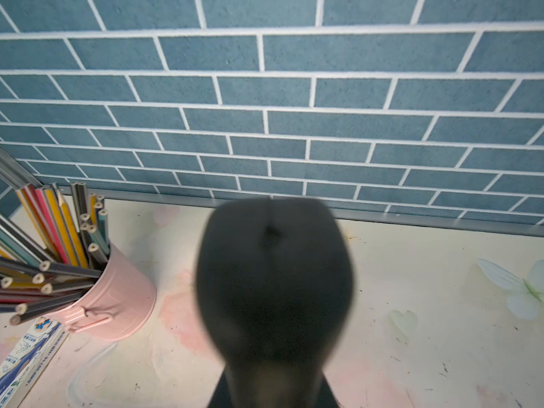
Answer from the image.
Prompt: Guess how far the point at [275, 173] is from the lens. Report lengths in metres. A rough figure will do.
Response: 0.41 metres

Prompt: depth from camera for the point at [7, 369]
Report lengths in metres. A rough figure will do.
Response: 0.28 metres

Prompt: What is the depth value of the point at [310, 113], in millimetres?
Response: 319 millimetres

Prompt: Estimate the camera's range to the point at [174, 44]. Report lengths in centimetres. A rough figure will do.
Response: 28 centimetres

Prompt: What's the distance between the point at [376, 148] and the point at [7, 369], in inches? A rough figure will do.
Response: 22 inches

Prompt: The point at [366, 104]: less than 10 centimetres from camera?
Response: No

